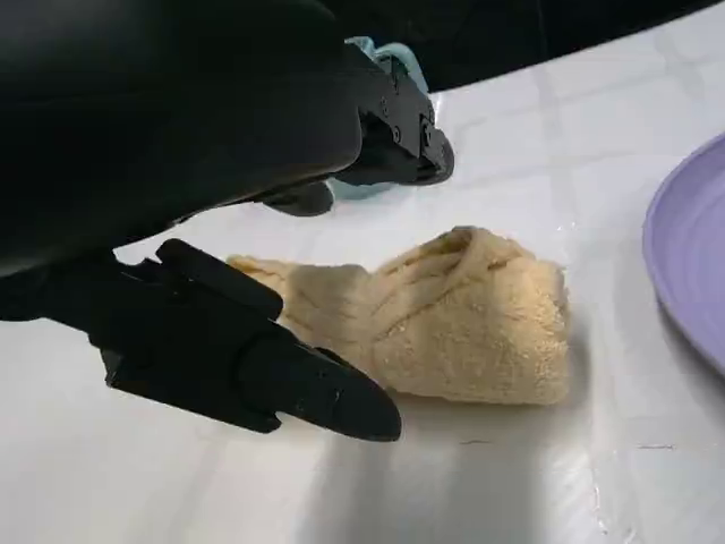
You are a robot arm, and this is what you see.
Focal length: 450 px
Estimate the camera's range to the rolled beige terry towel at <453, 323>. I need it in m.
0.160

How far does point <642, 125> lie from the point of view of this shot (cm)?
28.3

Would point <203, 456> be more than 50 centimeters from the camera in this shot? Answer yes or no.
No.

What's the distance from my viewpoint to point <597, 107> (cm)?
32.0

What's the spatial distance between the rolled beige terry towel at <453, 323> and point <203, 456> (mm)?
155

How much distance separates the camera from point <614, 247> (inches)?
8.6

